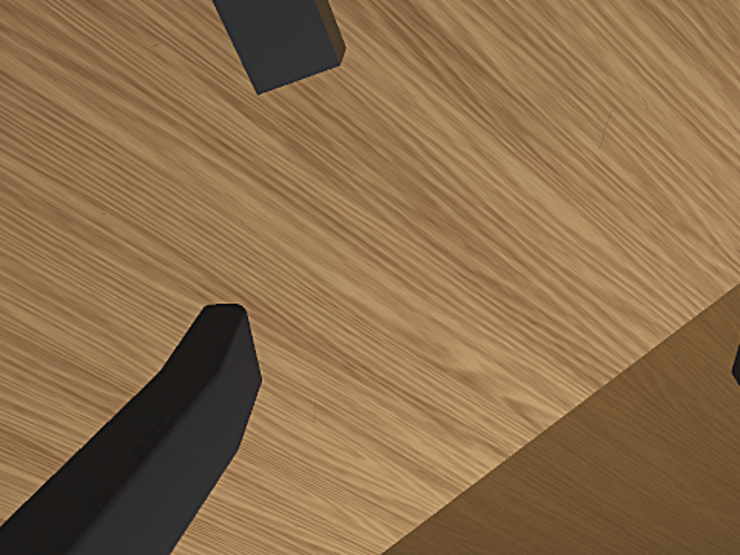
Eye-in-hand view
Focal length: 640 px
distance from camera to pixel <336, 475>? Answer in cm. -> That's 44.6 centimeters.
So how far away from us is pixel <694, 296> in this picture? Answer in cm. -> 35.2 centimeters, roughly.
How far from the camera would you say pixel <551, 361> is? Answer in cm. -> About 38.2 centimeters.
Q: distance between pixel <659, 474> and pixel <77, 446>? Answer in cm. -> About 173.9 centimeters.
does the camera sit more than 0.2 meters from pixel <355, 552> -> yes
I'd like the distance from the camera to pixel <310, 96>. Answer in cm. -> Maybe 30.3 centimeters.
